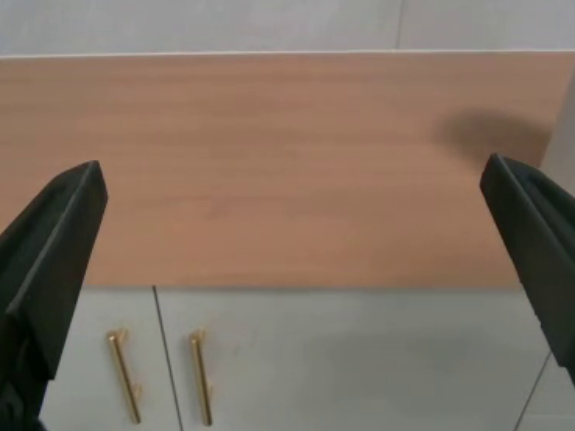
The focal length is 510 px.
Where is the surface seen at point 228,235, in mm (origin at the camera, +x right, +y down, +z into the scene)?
(-57, 19, 479)

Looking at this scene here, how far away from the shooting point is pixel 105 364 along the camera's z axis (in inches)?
21.55

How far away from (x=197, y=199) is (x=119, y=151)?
156mm

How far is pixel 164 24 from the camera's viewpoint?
2.960 ft

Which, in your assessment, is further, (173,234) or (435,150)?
(435,150)

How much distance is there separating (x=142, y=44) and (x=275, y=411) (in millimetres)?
688

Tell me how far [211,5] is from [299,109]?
317 millimetres

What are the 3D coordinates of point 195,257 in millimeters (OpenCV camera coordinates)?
(-83, 37, 450)

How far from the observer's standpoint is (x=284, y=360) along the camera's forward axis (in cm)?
54.0

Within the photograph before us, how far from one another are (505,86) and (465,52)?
0.179m

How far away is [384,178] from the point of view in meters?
0.570

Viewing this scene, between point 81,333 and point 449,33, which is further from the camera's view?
point 449,33

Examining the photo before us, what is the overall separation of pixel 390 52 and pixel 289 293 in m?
0.638

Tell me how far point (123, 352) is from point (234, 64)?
548 mm

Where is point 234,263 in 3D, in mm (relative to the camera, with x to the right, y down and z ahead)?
(-47, 42, 445)

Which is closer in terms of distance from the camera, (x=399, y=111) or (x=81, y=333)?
(x=81, y=333)

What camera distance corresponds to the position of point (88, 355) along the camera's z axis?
53.7 centimetres

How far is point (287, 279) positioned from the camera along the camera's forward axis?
44.2cm

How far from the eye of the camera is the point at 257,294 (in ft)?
1.554

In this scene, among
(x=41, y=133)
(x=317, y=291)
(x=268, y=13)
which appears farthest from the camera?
(x=268, y=13)

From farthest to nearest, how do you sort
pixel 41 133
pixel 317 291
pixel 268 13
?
pixel 268 13, pixel 41 133, pixel 317 291

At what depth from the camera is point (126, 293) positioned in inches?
18.57

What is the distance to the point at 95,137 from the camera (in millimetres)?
648
